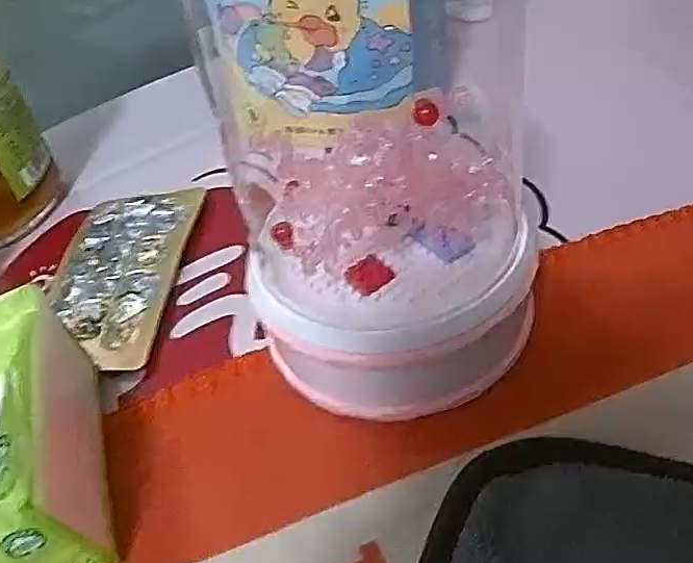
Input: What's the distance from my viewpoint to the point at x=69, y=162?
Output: 40.7 cm
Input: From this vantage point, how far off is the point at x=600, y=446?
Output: 19.1 cm
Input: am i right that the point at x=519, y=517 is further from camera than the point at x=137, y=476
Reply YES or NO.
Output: NO
